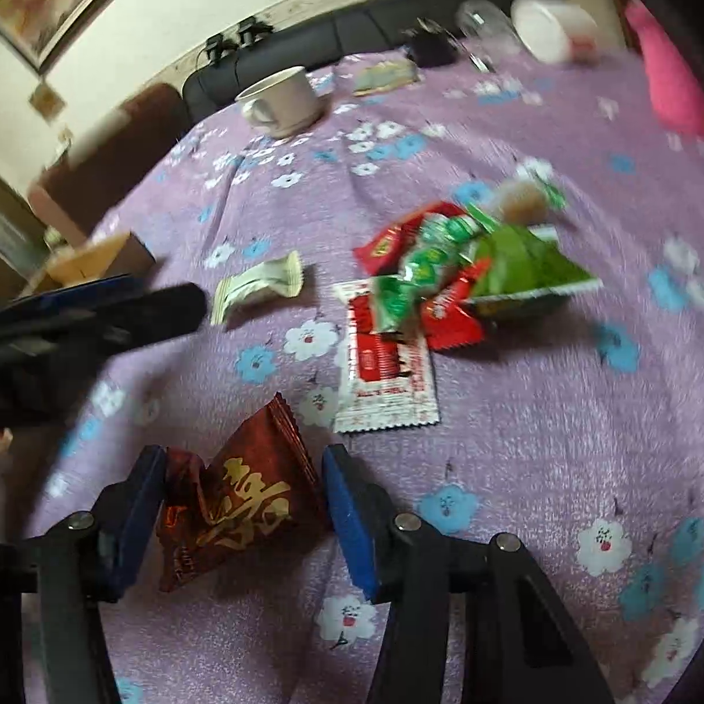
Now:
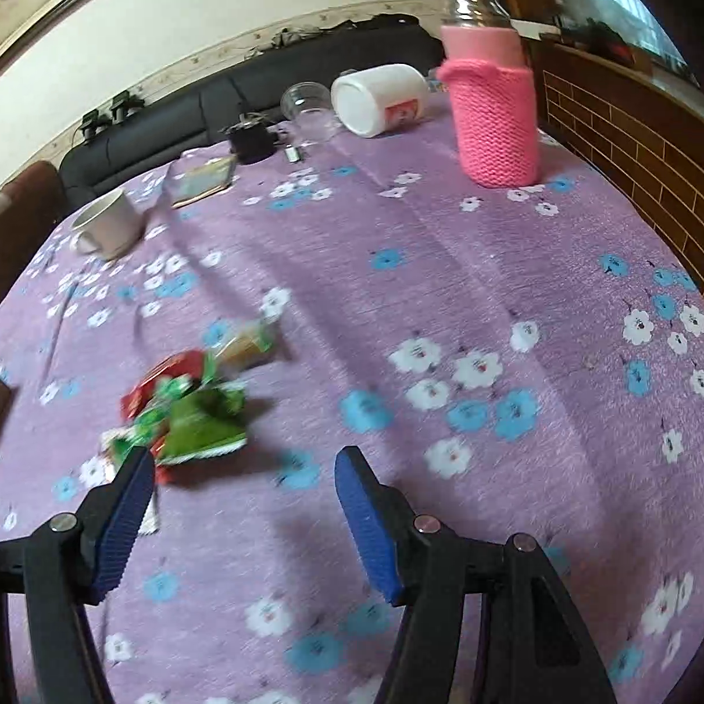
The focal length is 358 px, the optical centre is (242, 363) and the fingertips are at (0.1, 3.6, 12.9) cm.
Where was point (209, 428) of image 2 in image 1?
[548, 263]
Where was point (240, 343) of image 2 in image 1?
[527, 194]
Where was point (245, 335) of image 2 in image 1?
[531, 187]
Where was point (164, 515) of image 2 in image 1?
[449, 399]
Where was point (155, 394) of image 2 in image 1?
[422, 237]
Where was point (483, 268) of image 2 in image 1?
out of view
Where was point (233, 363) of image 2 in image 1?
[517, 217]
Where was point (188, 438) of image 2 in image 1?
[527, 271]
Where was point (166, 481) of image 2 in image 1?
[447, 350]
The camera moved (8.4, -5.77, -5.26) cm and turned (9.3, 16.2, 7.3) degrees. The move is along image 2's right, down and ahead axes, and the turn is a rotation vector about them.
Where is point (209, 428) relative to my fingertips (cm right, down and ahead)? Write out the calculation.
In image 1: (548, 263)
Lens distortion: too large to triangulate
Depth by eye ≈ 16.0 cm
Right of the camera = (x − centre x) × depth ÷ focal length = (209 − 242) × 16.0 ÷ 358 = -1.5 cm
Down from the camera = (y − centre y) × depth ÷ focal length = (428 − 363) × 16.0 ÷ 358 = 2.9 cm
Offset = (right, down, depth) − fingertips = (-1.5, 2.9, 16.0) − (0.1, 3.6, 12.9) = (-1.6, -0.7, 3.1) cm
Between the fingers? no
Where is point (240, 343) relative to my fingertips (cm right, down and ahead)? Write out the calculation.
In image 1: (527, 194)
Lens distortion: too large to triangulate
Depth by eye ≈ 20.7 cm
Right of the camera = (x − centre x) × depth ÷ focal length = (240 − 242) × 20.7 ÷ 358 = -0.1 cm
Down from the camera = (y − centre y) × depth ÷ focal length = (343 − 363) × 20.7 ÷ 358 = -1.2 cm
Offset = (right, down, depth) − fingertips = (-0.1, -1.2, 20.7) − (0.1, 3.6, 12.9) = (-0.2, -4.8, 7.8) cm
Between the fingers? no
